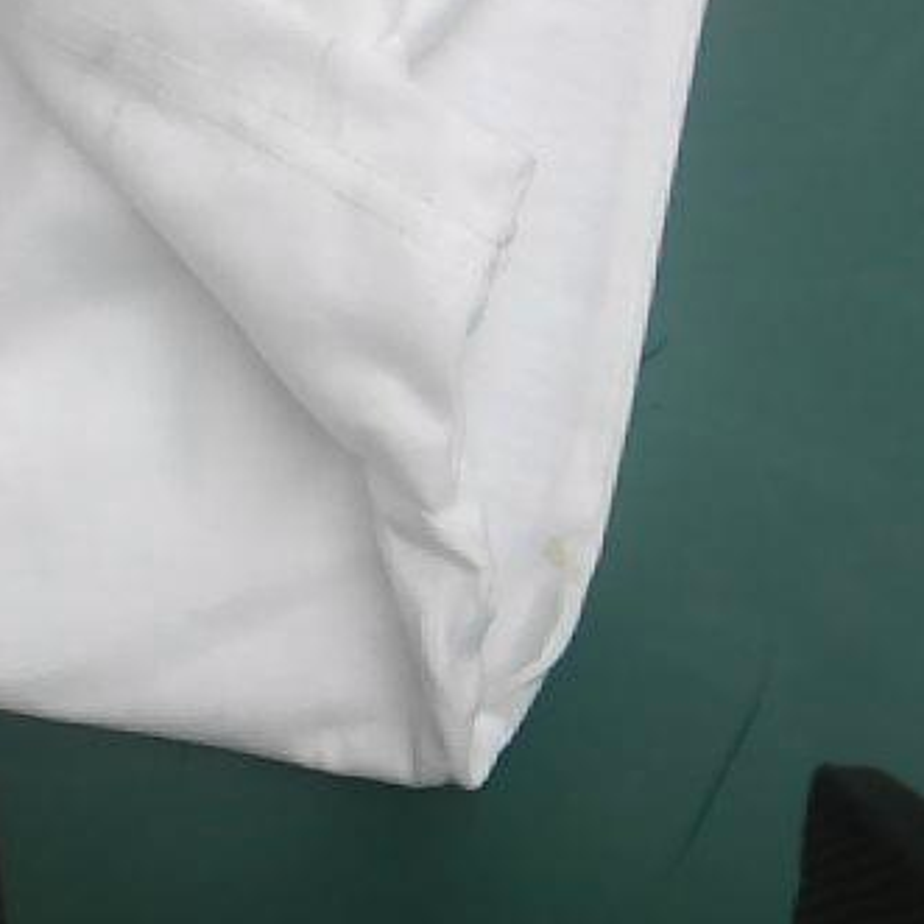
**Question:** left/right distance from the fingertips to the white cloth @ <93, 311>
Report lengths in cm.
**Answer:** Left 5.5 cm

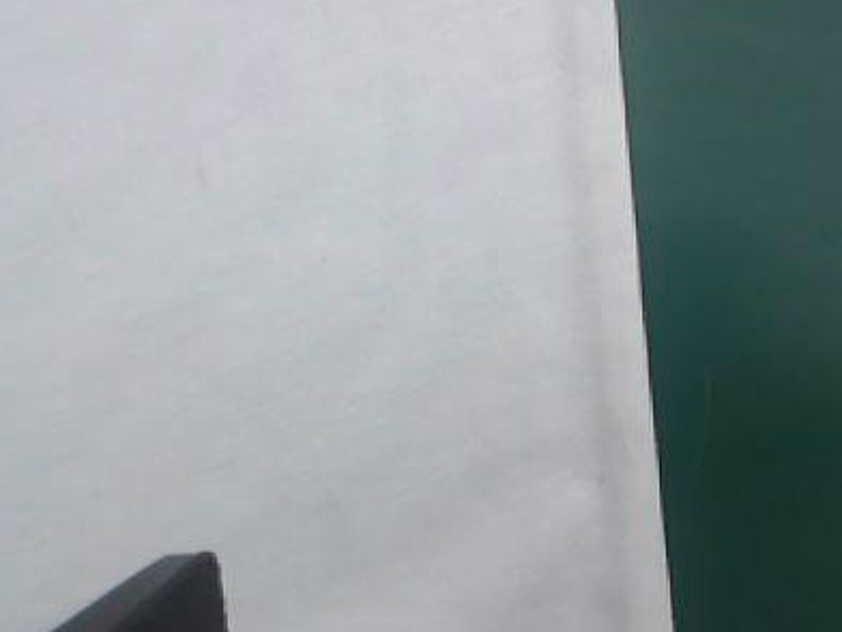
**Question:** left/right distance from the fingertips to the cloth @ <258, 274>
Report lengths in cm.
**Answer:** Left 6.9 cm

